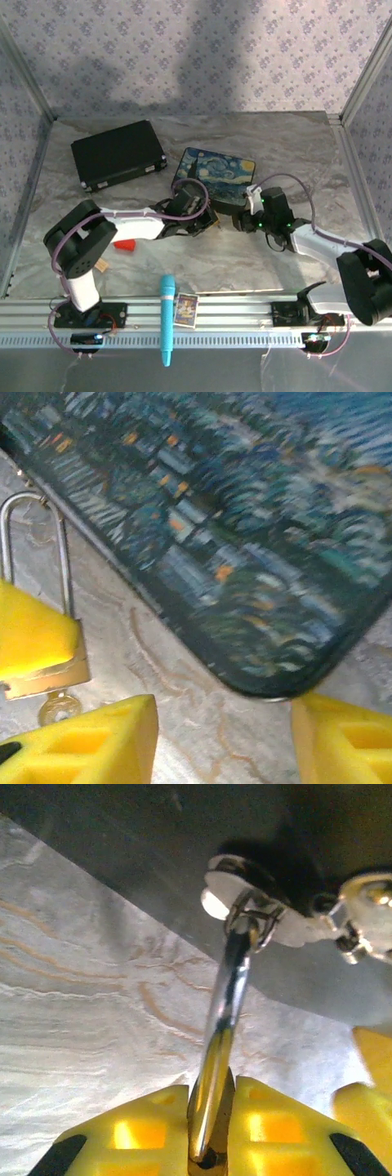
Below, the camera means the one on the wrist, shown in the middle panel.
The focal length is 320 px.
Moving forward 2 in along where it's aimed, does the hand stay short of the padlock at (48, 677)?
nope
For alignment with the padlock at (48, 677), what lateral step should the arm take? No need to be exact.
left by 7 cm
